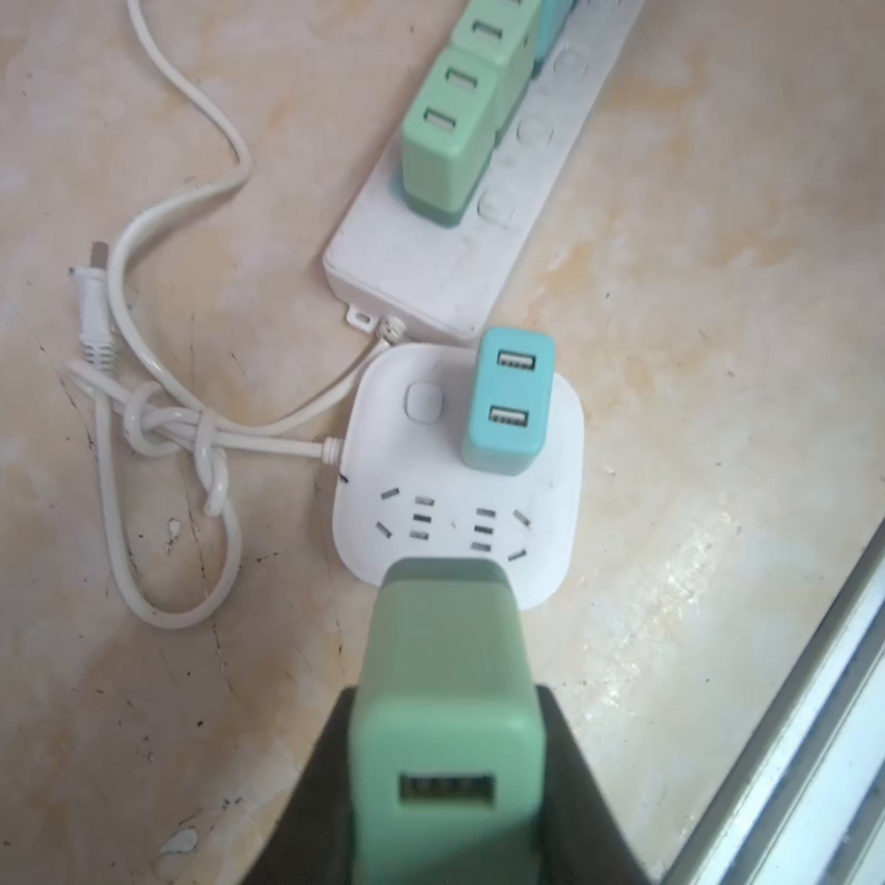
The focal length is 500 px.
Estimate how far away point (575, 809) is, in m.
0.065
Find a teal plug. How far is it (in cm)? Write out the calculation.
Pixel: (505, 433)
Edge pixels: (472, 395), (549, 408)
Size in the image = sqrt((549 - 472)^2 + (408 - 395)^2) = 78 px
Actual size ≈ 2.5 cm
Distance = focal length * actual size / size in the image = 500 * 2.5 / 78 = 16.0 cm
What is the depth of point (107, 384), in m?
0.210
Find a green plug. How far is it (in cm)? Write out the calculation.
Pixel: (445, 719)
Edge pixels: (350, 722), (542, 722)
Size in the image = 542 - 350 = 192 px
Actual size ≈ 2.5 cm
Distance = focal length * actual size / size in the image = 500 * 2.5 / 192 = 6.5 cm
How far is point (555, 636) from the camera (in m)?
0.220
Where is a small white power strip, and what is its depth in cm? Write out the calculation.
Pixel: (416, 505)
Edge pixels: (343, 454), (579, 492)
Size in the image = sqrt((579 - 343)^2 + (492 - 454)^2) = 239 px
Actual size ≈ 9.8 cm
Distance = focal length * actual size / size in the image = 500 * 9.8 / 239 = 20.5 cm
